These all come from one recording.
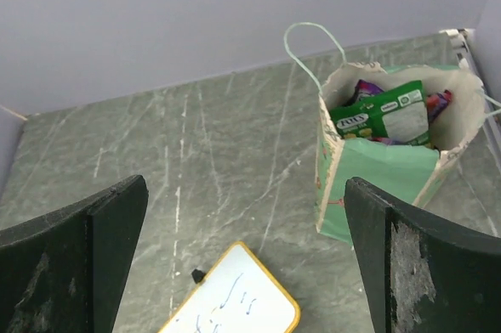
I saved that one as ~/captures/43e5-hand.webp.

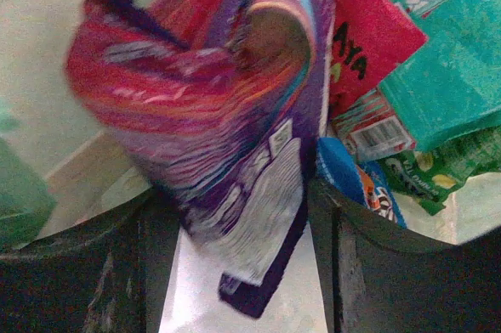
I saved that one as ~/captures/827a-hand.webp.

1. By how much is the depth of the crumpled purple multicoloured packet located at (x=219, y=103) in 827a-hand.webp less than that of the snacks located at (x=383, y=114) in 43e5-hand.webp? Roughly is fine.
37cm.
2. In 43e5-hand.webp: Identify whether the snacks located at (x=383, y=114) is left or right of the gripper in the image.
Right.
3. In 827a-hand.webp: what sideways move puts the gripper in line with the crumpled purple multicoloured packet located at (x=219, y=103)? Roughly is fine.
Left by 1cm.
